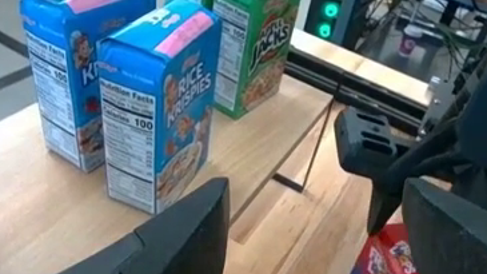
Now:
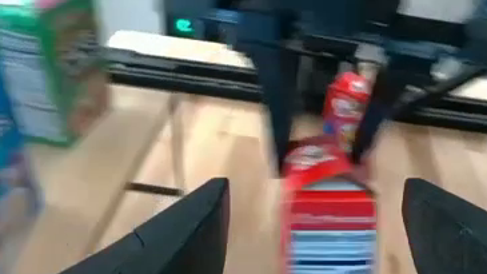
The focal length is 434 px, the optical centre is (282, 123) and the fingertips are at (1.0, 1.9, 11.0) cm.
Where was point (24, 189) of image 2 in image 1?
[201, 144]
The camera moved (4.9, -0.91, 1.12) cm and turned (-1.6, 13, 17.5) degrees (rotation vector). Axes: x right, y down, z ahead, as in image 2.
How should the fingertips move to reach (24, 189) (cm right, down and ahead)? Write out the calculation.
Match in image 1: (201, 144)
Lens distortion: small
With the camera's turn undone = (201, 144) rotated by (1.6, -13, -17.5) degrees = (104, 174)
Parallax in x = 104 − 24 = 80 px
Pixels from centre = 104 − 282 = -178 px
Depth = (focal length × move right − pixels from centre × move ahead) / parallax = (434 × 4.9 − (-178) × 1.12) / 80 = (2126.6 − (-199.36)) / 80 = 2325.96 / 80 = 29.1 cm
Right of the camera ≈ -17.5 cm
Down from the camera ≈ 4.4 cm
From the fingertips = (right, down, depth) − fingertips = (-17.5, 4.4, 29.1) − (1.0, 1.9, 11.0) = (-18.5, 2.5, 18.1) cm
Is that point where the fingertips would close? no
